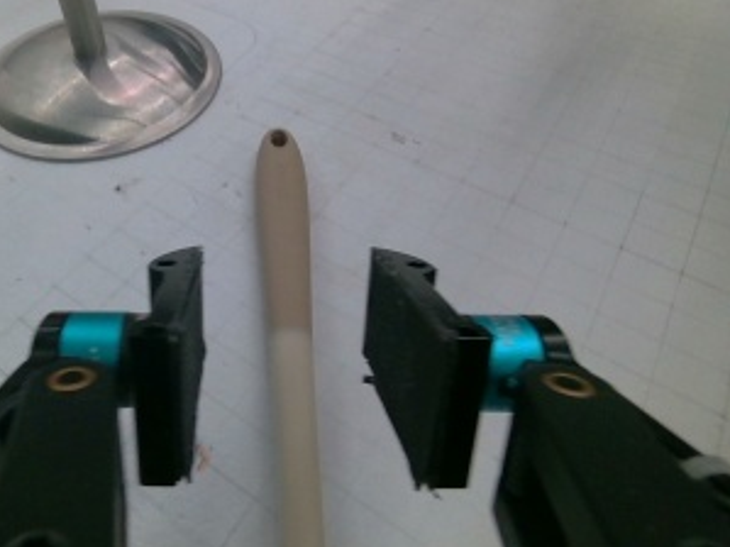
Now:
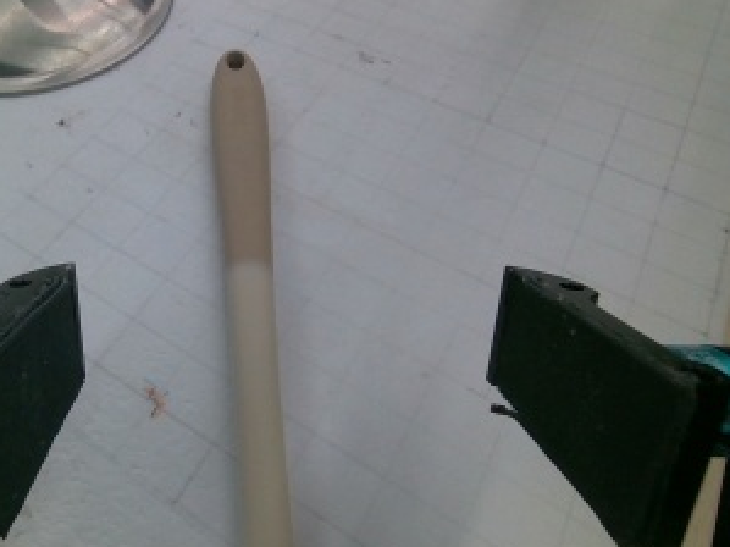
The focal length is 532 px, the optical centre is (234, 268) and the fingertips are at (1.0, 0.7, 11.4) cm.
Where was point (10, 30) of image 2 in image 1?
[74, 102]
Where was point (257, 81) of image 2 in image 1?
[298, 158]
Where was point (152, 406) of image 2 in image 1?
[198, 460]
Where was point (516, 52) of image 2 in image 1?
[538, 137]
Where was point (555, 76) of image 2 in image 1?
[575, 161]
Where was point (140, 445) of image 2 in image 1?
[186, 497]
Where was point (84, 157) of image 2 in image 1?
[138, 222]
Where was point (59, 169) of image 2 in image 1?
[116, 232]
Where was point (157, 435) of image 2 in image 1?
[202, 488]
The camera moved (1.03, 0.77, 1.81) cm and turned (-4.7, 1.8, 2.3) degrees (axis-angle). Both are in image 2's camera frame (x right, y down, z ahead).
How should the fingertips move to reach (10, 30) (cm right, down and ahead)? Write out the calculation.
In image 1: (74, 102)
Lens distortion: small
Corrected for the turn = (74, 102) rotated by (4.7, -1.8, -2.3) degrees = (43, 58)
Shift in x = 43 - 10 = 33 px
Pixels from centre = 43 - 234 = -191 px
Depth = (focal length * move right - pixels from centre * move ahead) / shift = (532 * 1.03 - (-191) * 1.81) / 33 = (547.96 - (-345.71)) / 33 = 893.67 / 33 = 27.1 cm
Right of the camera = (x - centre x) * depth / focal length = (10 - 234) * 27.1 / 532 = -11.4 cm
Down from the camera = (y - centre y) * depth / focal length = (30 - 268) * 27.1 / 532 = -12.1 cm
From the fingertips = (right, down, depth) - fingertips = (-11.4, -12.1, 27.1) - (1.0, 0.7, 11.4) = (-12.4, -12.8, 15.7) cm
Would closing now pinch that exact spot? no
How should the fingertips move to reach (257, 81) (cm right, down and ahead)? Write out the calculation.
In image 1: (298, 158)
Lens distortion: small
Corrected for the turn = (298, 158) rotated by (4.7, -1.8, -2.3) degrees = (277, 110)
Shift in y = 110 - 81 = 29 px
Pixels from centre = 110 - 268 = -158 px
Depth = (focal length * move down - pixels from centre * move ahead) / shift = (532 * 0.77 - (-158) * 1.81) / 29 = (409.64 - (-285.98)) / 29 = 695.62 / 29 = 24.0 cm
Right of the camera = (x - centre x) * depth / focal length = (257 - 234) * 24.0 / 532 = 1.0 cm
Down from the camera = (y - centre y) * depth / focal length = (81 - 268) * 24.0 / 532 = -8.4 cm
From the fingertips = (right, down, depth) - fingertips = (1.0, -8.4, 24.0) - (1.0, 0.7, 11.4) = (0.0, -9.1, 12.6) cm
Would closing now pinch that exact spot? no
